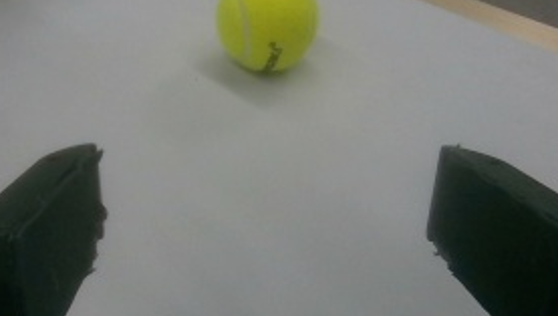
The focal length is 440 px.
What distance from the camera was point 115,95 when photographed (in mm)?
264

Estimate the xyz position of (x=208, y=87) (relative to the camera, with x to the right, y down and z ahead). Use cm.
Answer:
(-4.7, -4.6, 28.3)

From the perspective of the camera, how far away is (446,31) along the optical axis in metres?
0.374

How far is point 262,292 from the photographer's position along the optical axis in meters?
0.192

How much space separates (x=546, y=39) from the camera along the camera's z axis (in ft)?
1.352

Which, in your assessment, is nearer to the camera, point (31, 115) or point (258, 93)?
point (31, 115)

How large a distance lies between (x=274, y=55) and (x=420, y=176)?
10.9 centimetres

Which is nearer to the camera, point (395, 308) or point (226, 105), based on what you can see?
point (395, 308)

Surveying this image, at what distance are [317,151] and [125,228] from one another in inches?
4.50

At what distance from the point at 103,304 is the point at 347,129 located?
0.168 m

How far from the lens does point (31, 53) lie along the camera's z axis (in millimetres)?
283

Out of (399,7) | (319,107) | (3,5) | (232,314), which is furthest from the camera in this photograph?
(399,7)

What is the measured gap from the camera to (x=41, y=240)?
0.065 metres

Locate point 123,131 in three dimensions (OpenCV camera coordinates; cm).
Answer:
(-9.0, -1.5, 24.5)

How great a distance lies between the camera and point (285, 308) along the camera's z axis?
0.189 meters

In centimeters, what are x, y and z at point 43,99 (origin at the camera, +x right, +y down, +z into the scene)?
(-14.6, -3.6, 25.3)

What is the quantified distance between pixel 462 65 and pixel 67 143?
281mm

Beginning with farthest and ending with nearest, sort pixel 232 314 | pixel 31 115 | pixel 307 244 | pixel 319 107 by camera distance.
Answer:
pixel 319 107 > pixel 31 115 > pixel 307 244 > pixel 232 314

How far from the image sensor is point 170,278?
0.620 feet

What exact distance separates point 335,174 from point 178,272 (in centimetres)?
10.1

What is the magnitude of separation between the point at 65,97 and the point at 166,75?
0.216ft

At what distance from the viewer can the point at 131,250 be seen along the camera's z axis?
19.5 centimetres

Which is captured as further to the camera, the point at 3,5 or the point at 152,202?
the point at 3,5
